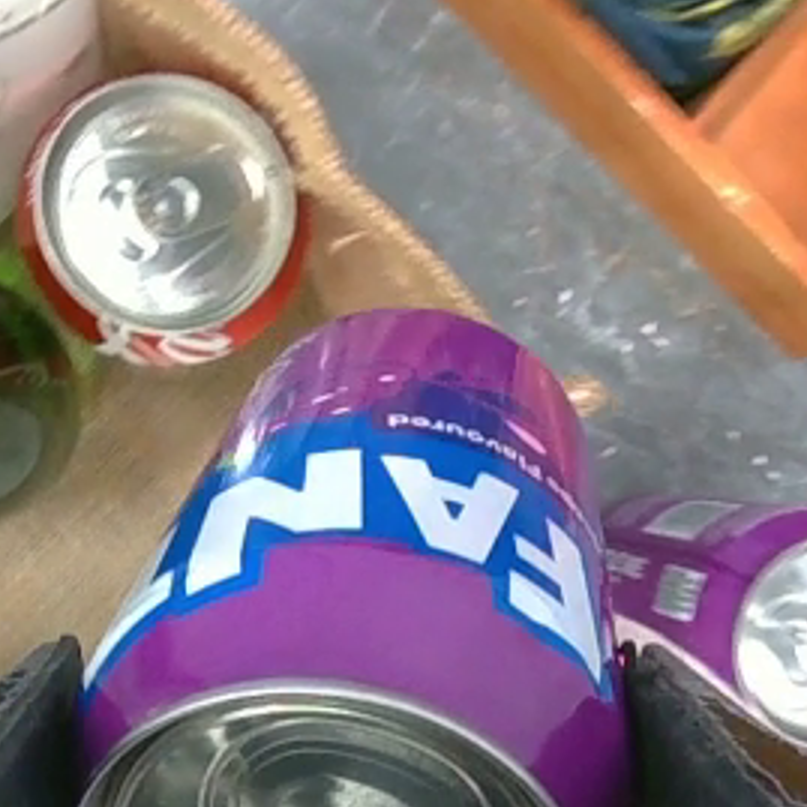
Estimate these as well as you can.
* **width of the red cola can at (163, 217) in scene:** 62 mm
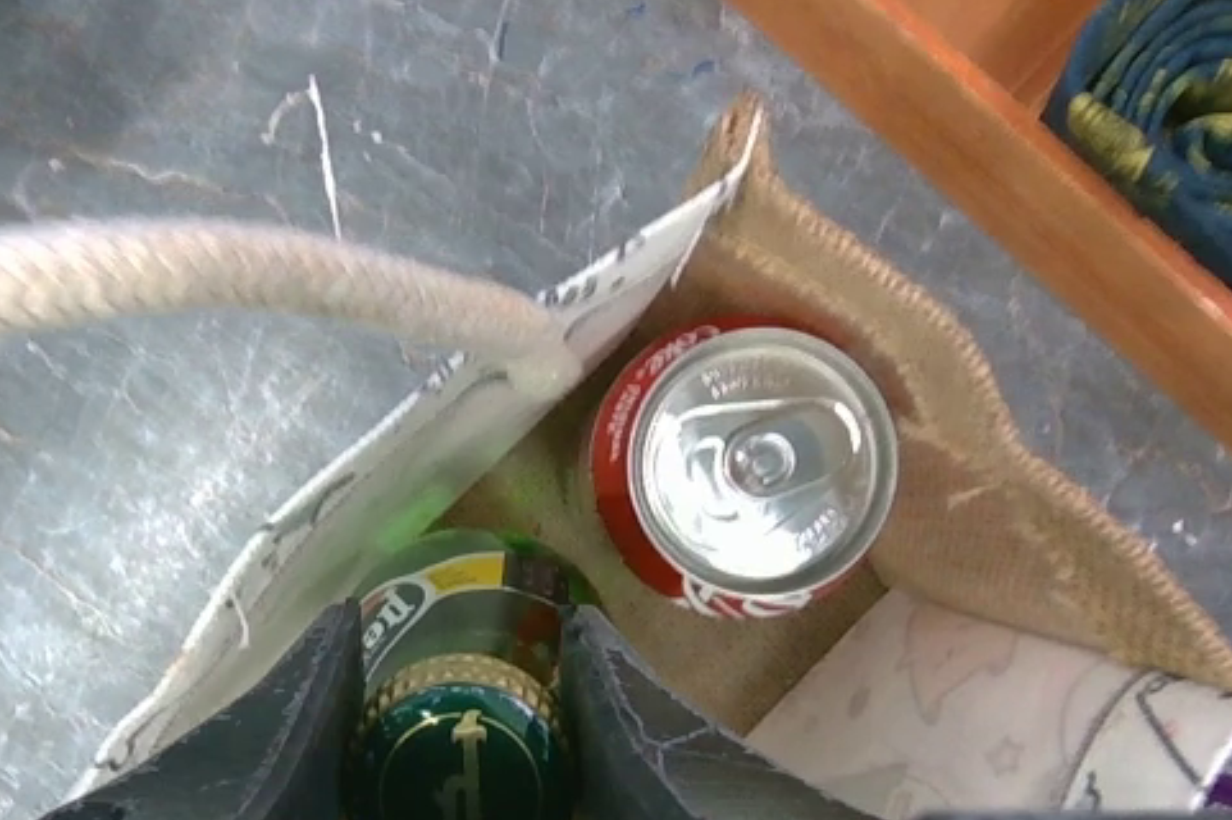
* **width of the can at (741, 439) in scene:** 60 mm
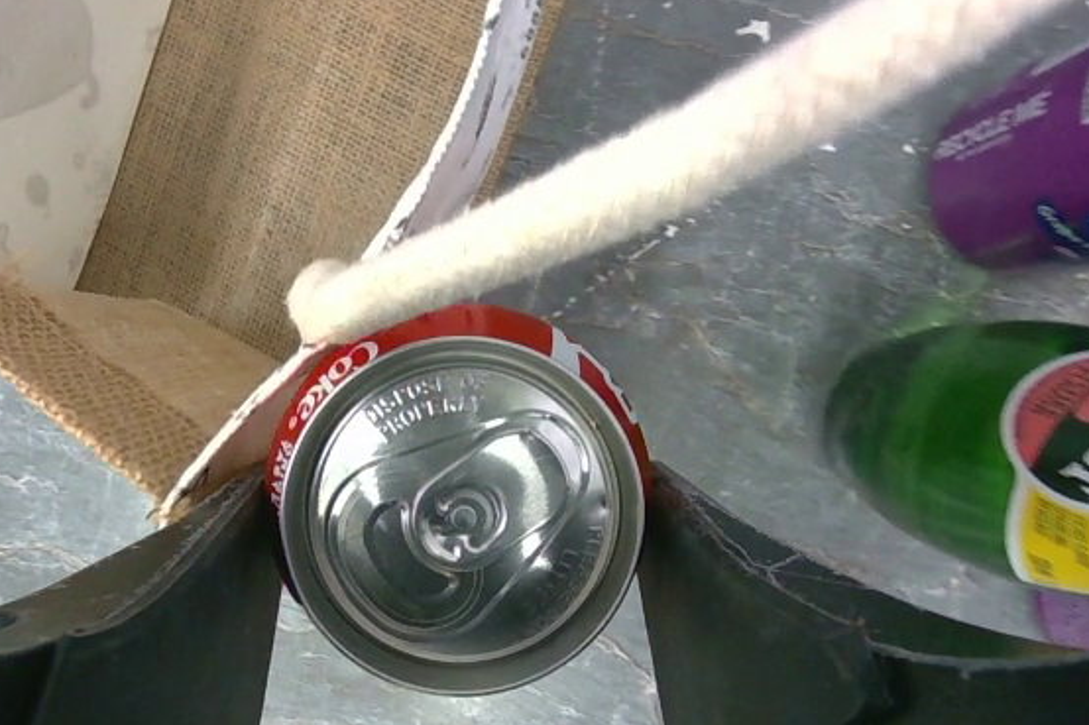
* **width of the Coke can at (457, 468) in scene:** 58 mm
